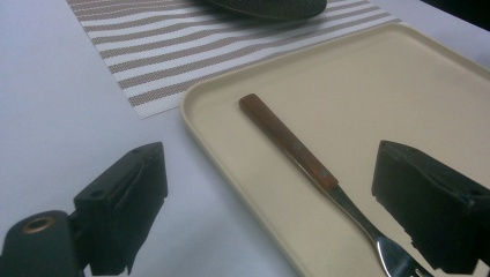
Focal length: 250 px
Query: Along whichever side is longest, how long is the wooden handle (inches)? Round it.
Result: 4
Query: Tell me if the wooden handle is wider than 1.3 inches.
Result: No
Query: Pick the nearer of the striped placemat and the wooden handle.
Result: wooden handle
